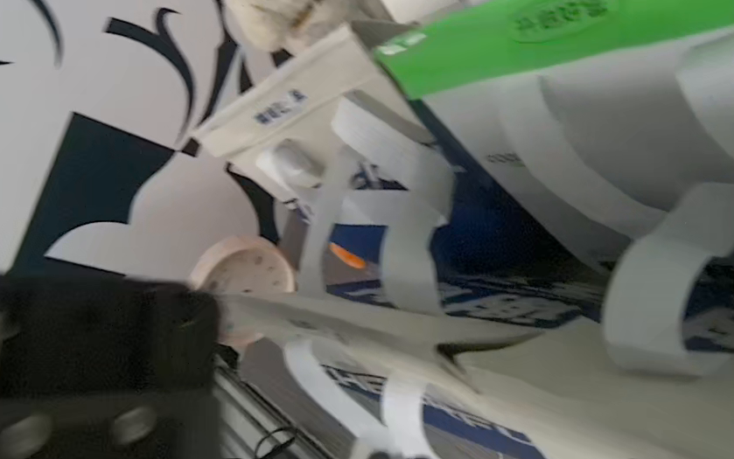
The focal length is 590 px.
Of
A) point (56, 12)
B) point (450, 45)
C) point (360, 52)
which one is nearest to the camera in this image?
point (450, 45)

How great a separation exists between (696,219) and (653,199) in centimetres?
3.0

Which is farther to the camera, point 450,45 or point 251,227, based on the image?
point 251,227

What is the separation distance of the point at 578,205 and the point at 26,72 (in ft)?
2.233

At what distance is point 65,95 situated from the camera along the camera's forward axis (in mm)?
729

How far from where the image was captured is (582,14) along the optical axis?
0.636 feet

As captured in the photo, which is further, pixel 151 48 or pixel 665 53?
pixel 151 48

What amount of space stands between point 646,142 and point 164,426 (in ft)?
0.621

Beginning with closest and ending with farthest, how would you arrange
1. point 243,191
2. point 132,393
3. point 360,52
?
point 132,393, point 360,52, point 243,191

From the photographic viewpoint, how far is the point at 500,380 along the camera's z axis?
0.646ft

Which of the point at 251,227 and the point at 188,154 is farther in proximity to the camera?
the point at 251,227

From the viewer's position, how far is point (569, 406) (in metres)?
0.178

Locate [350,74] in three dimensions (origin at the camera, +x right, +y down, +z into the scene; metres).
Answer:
(-0.010, -0.089, 0.351)

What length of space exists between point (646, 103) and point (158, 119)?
0.703 metres

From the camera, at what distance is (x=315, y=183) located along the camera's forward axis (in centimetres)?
44.5

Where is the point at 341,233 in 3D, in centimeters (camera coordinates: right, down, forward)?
(-1.6, 0.1, 41.7)

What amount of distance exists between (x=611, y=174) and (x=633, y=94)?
43 mm

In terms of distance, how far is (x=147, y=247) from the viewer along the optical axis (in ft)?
2.673

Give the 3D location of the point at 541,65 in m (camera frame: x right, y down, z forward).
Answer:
(0.069, -0.061, 0.222)

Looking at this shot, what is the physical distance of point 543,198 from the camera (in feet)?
1.046

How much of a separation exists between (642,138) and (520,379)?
102mm

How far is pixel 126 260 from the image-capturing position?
0.804 meters

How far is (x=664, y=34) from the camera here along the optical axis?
0.588 ft
